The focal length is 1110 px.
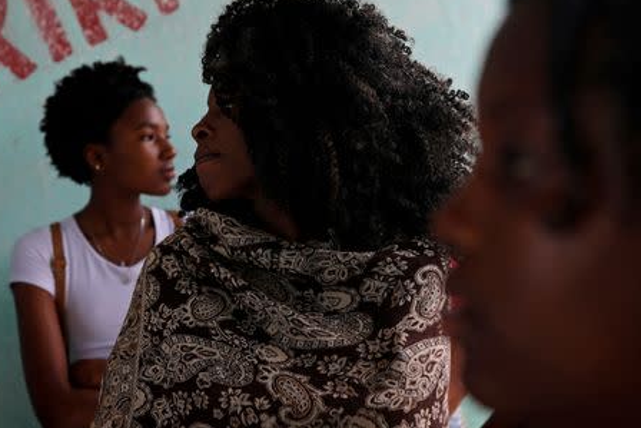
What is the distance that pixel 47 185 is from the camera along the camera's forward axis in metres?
3.00

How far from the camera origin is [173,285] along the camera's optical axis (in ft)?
5.85

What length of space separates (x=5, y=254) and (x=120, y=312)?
39 cm

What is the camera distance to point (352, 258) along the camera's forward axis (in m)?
1.79

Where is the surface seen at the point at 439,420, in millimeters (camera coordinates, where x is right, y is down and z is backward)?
(184, 318, -1724)

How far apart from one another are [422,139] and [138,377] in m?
0.63

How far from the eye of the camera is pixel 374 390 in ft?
5.44

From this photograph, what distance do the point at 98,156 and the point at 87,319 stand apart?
463 millimetres

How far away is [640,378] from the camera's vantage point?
69 cm

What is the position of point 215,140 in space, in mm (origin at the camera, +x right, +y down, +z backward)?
(-181, -126, -1912)

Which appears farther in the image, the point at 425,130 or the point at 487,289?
the point at 425,130

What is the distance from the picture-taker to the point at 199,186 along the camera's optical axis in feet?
7.39

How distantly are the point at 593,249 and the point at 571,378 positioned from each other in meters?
0.09

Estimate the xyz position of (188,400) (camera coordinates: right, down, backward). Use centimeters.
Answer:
(-20, 29, -169)

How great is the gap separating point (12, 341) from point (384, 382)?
5.09ft

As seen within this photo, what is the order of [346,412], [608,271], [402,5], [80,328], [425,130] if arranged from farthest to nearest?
[402,5] > [80,328] > [425,130] > [346,412] > [608,271]

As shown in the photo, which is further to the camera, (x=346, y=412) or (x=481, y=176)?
(x=346, y=412)

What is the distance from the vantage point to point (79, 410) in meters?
2.61

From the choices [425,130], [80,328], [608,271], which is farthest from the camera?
[80,328]

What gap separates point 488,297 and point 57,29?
2.43m

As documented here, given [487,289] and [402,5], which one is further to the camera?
[402,5]

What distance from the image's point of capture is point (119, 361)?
70.2 inches

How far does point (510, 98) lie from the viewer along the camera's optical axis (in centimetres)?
69
